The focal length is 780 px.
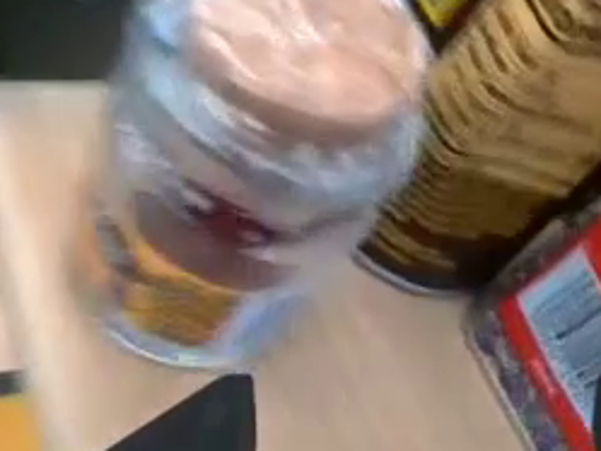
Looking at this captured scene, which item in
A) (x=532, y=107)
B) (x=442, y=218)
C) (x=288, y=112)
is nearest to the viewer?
(x=288, y=112)

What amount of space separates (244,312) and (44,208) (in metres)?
0.041

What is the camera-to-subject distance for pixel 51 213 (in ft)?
0.442

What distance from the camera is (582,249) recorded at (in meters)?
0.129

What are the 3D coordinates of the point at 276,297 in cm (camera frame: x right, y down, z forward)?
(-0.3, 1.1, 11.7)

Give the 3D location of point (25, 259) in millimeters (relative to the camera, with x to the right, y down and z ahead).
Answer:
(-44, 6, 129)

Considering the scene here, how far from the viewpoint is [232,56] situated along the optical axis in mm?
92

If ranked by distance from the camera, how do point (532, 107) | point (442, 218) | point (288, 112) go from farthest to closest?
point (442, 218)
point (532, 107)
point (288, 112)

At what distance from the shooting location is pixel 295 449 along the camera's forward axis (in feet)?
0.418

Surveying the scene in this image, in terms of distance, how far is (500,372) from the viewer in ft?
0.481

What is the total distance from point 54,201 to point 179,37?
0.052m

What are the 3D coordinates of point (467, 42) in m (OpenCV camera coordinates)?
(0.025, -0.027, 0.118)

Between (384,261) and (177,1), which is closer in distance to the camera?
(177,1)

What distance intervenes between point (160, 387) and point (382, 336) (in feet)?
0.145

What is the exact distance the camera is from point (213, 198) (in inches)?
3.91

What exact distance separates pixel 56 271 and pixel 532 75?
0.080 m

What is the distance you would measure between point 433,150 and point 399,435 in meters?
0.050

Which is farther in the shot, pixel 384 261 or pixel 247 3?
pixel 384 261

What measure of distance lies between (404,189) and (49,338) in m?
0.064

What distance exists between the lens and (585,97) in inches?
4.53

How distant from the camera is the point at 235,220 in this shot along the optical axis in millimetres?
101

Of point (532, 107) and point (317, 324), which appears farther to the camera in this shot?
point (317, 324)

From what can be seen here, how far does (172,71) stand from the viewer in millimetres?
96
